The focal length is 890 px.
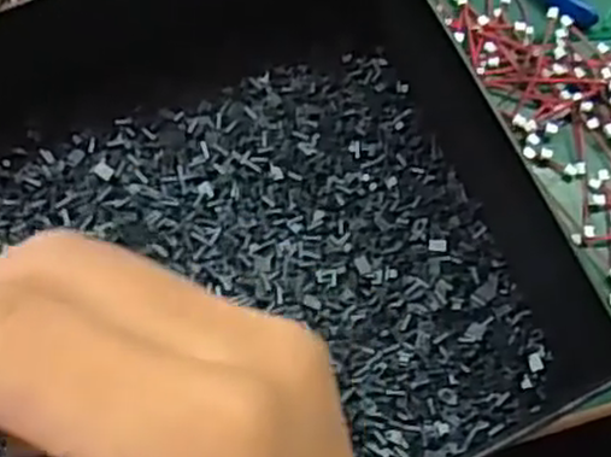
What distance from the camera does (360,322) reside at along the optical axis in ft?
0.972

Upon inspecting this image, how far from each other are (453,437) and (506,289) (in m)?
0.054

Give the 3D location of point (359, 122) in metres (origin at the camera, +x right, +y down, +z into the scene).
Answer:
(0.020, -0.038, 0.320)

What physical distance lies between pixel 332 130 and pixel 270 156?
2.4cm

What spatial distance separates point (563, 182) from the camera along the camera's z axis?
0.357m

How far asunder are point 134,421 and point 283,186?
7.22 inches

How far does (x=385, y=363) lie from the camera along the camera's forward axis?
29.2 centimetres

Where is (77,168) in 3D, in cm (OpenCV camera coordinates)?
(-7.7, -2.0, 31.4)

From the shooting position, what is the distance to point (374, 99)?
12.73 inches

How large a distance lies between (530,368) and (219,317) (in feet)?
0.571

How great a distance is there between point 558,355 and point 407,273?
0.060m

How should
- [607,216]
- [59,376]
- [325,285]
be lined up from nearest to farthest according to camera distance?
[59,376]
[325,285]
[607,216]

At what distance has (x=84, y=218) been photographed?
30.6 centimetres

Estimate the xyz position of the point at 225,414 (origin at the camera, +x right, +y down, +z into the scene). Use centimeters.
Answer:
(-1.2, 2.8, 13.4)

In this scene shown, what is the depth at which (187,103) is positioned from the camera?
12.82 inches

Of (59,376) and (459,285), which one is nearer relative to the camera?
(59,376)

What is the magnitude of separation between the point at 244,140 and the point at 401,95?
0.060 m

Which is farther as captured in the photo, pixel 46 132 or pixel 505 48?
pixel 505 48

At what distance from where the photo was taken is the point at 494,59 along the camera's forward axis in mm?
375

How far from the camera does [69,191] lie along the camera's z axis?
0.310 m

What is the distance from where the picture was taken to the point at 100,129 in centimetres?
32.0

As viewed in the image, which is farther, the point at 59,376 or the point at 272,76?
the point at 272,76

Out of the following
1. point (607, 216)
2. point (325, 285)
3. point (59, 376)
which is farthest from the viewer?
point (607, 216)
